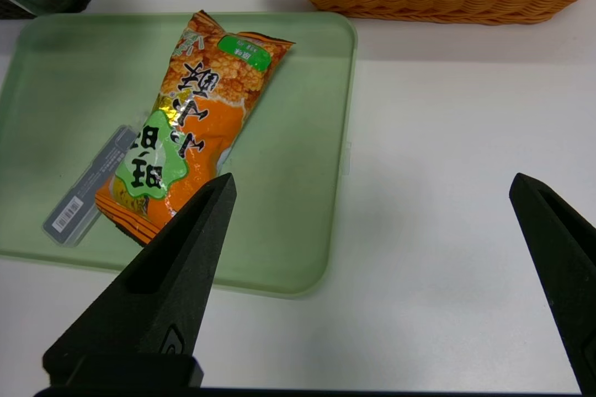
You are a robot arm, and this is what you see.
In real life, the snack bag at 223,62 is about 201 mm long.
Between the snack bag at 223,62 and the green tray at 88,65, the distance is 206 mm.
